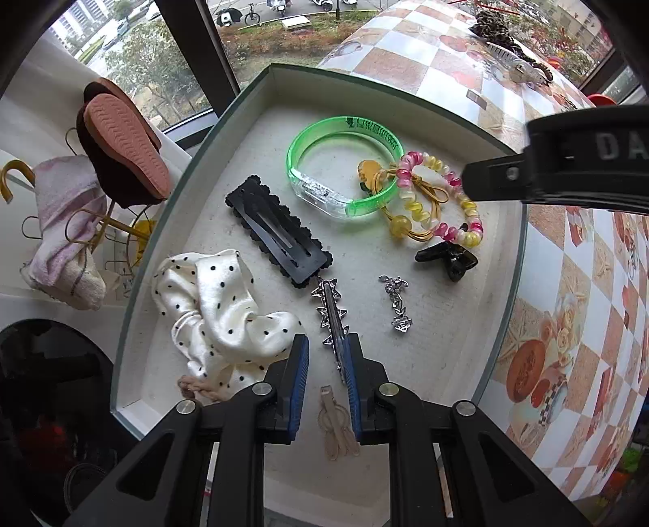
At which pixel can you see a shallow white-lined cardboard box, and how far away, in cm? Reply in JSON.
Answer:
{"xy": [260, 122], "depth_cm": 16.7}

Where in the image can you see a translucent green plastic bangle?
(316, 142)

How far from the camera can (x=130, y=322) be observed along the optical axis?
0.123 metres

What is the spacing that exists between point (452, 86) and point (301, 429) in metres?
0.326

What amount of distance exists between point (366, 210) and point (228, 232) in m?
0.089

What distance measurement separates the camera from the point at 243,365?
0.376 feet

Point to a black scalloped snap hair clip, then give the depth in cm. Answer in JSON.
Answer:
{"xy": [276, 231], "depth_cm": 14.8}

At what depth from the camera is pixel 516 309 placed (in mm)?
150

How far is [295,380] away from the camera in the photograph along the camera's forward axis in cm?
8.2

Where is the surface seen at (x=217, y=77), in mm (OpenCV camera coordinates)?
(-277, -505, 436)

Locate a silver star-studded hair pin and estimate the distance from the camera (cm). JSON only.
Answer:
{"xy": [331, 312], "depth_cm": 13.9}

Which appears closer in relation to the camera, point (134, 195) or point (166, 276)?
point (166, 276)

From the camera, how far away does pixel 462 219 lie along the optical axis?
0.153m

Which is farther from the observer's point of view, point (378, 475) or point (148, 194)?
point (148, 194)

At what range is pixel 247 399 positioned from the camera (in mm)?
69

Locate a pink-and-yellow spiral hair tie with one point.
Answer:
(442,170)

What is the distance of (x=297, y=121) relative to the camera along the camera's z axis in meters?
0.166

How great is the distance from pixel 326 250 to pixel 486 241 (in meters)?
0.113

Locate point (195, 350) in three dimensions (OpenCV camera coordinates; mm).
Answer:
(-67, 38, 112)

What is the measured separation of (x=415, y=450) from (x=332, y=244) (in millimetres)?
121

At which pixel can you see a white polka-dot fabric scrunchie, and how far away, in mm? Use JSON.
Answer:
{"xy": [219, 308], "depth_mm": 104}

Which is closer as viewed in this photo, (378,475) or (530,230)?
(378,475)

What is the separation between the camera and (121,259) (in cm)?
57.6
